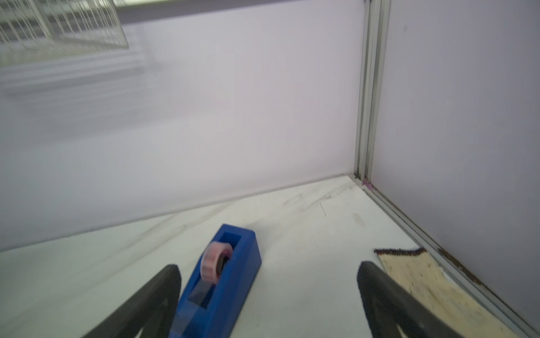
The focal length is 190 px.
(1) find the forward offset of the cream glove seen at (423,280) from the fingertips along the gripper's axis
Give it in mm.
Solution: Roughly 101 mm
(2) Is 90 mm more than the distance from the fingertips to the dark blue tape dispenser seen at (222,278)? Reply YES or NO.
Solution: NO
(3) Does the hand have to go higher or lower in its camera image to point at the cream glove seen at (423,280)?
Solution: Down
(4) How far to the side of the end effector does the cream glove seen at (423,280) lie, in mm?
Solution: Right 208 mm
